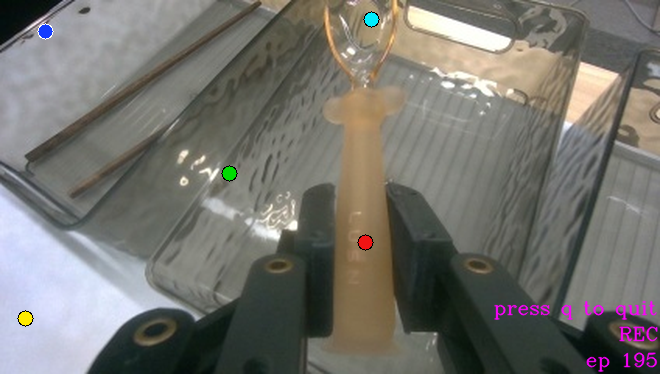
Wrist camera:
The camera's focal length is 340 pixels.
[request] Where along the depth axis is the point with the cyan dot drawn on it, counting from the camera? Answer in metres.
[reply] 0.112 meters
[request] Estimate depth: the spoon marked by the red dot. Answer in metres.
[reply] 0.079 meters
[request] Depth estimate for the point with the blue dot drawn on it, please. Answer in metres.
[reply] 0.244 meters
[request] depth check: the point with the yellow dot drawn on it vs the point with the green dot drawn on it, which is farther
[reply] the point with the yellow dot drawn on it
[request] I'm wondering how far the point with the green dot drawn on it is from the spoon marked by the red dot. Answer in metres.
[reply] 0.129 meters
